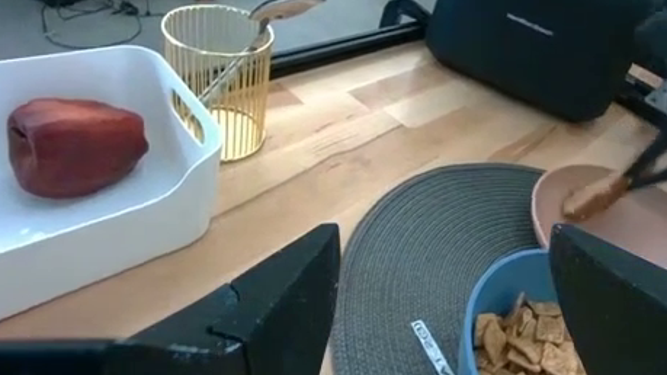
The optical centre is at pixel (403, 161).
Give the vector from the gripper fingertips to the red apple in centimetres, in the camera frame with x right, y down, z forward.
(-21.5, -3.1, 18.4)
